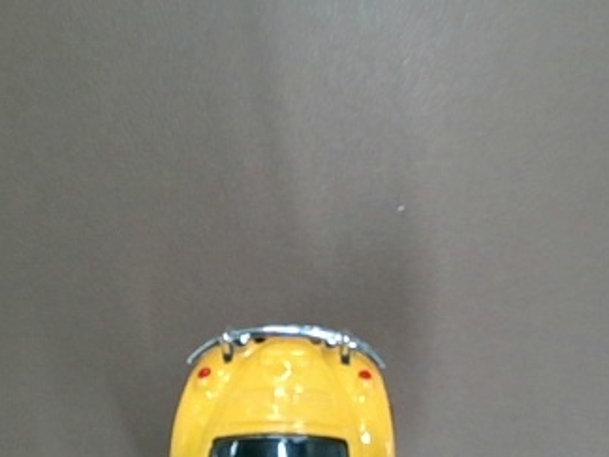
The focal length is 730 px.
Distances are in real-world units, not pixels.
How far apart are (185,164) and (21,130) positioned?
0.040 meters

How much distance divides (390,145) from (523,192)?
0.036m

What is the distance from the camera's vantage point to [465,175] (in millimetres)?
182

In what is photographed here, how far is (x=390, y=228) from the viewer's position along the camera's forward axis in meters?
0.181

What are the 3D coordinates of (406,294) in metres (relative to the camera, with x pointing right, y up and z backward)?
(0.026, -0.017, -0.181)

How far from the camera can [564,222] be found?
7.16 inches

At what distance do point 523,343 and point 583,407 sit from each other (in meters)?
0.023

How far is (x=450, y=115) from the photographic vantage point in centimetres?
18.3

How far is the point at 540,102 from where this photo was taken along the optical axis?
0.601 ft

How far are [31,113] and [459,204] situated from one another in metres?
0.107

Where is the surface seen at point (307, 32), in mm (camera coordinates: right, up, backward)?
(1, 48, -183)

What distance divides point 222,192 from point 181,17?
44mm

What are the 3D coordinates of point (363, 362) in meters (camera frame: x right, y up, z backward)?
(0.013, -0.029, -0.157)

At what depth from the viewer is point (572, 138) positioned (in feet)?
0.600

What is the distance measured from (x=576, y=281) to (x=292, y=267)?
7.2 cm

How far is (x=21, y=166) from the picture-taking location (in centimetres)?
18.1

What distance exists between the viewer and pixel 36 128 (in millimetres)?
182

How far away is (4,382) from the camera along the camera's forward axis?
17.9cm
